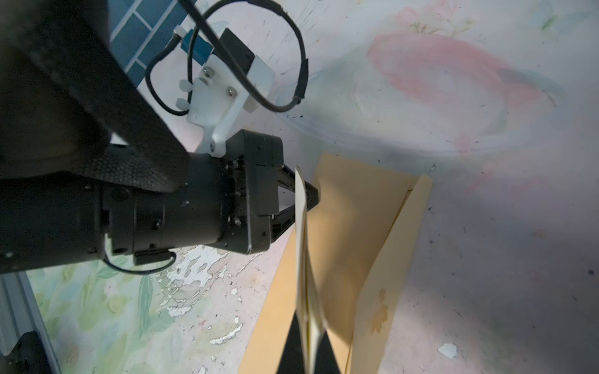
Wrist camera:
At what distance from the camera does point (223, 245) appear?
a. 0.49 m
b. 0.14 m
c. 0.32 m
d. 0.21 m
b
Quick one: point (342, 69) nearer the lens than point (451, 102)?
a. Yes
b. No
b
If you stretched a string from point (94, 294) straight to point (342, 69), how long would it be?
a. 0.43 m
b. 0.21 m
a
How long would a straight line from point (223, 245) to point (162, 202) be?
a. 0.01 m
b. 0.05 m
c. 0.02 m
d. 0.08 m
b
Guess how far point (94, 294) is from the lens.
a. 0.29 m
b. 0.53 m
a
